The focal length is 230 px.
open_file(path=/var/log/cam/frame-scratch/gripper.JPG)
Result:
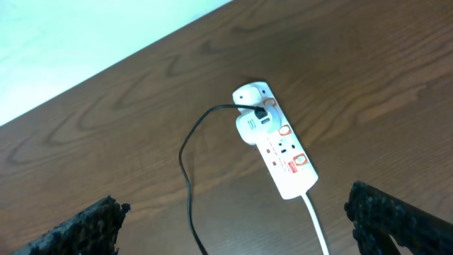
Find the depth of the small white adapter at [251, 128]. I'd say 0.367 meters.
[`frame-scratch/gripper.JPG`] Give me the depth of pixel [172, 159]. Somewhere near 0.450 meters.
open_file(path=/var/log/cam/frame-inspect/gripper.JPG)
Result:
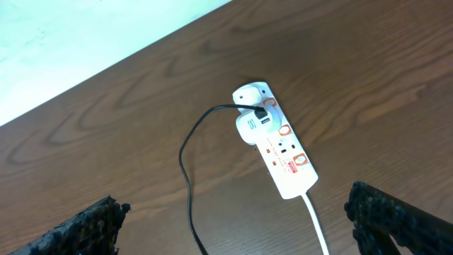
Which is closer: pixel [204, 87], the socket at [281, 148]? Looks like the socket at [281, 148].
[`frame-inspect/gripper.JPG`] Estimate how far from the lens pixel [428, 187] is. It's about 0.341 meters away.
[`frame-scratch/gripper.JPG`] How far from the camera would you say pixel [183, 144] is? It's roughly 0.451 meters from the lens.
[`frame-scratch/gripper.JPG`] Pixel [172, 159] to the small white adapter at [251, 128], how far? Straight line: 0.178 meters.
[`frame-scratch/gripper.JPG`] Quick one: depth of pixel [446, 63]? Looks like 0.376 meters.
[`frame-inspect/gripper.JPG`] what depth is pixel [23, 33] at The camera is 0.399 meters from pixel [23, 33].
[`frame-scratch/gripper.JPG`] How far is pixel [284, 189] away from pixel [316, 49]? approx 0.270 meters
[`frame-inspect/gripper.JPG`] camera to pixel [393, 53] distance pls 0.401 meters or so.
